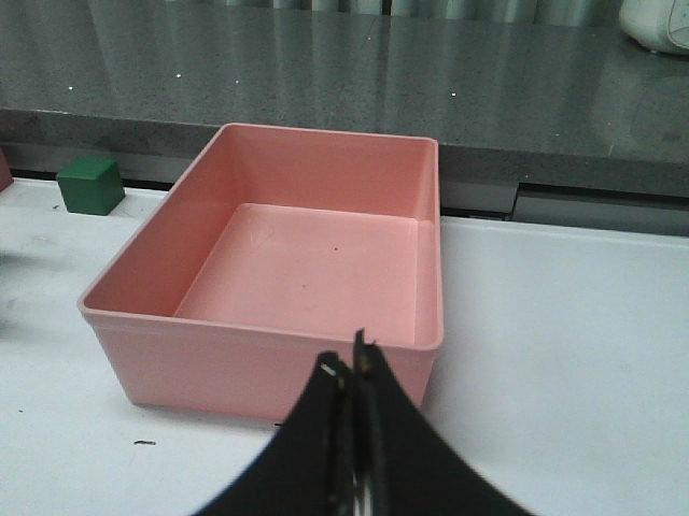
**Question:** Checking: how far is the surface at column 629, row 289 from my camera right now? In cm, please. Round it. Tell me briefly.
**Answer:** Looks like 53 centimeters.

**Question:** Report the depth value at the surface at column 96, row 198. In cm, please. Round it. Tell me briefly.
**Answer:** Maybe 61 centimeters.

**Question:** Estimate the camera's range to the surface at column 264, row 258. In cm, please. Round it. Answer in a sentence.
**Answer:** It's 56 centimeters away.

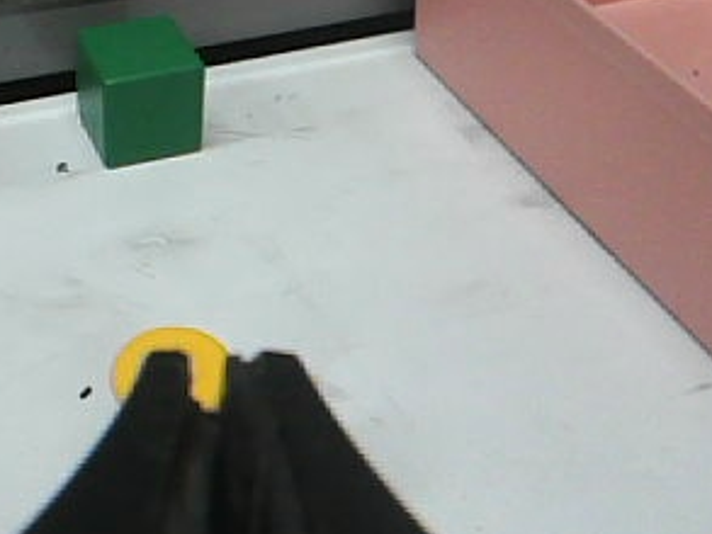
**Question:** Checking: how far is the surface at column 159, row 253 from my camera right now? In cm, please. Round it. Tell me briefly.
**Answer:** Looks like 51 centimeters.

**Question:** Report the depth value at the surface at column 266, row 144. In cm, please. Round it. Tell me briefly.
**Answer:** Maybe 57 centimeters.

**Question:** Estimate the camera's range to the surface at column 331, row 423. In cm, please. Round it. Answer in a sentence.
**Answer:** It's 11 centimeters away.

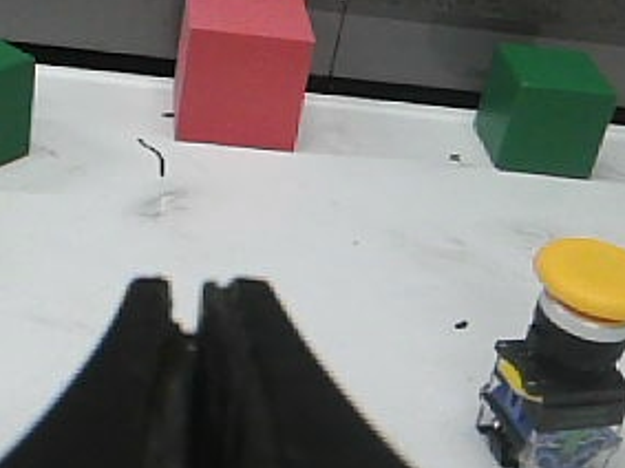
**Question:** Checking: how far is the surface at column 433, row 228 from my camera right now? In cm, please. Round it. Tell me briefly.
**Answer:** Looks like 50 centimeters.

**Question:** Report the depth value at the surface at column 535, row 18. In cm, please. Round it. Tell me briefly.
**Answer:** Maybe 58 centimeters.

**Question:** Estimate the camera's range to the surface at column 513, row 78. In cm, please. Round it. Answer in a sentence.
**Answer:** It's 54 centimeters away.

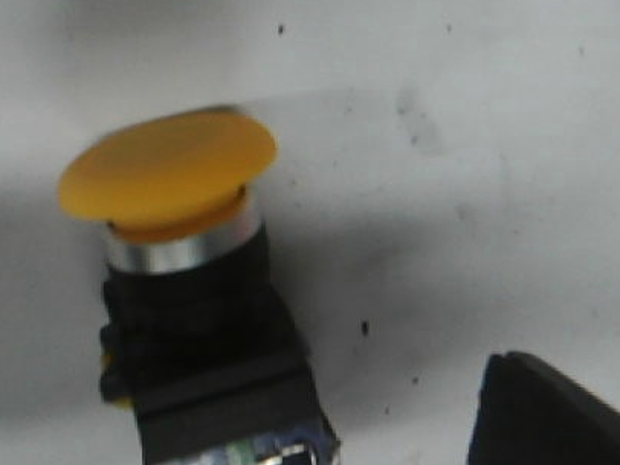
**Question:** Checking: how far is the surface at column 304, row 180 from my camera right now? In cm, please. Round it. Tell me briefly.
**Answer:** Looks like 15 centimeters.

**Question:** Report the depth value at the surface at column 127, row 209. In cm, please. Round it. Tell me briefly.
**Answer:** Maybe 11 centimeters.

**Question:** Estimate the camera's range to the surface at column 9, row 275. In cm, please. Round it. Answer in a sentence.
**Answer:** It's 14 centimeters away.

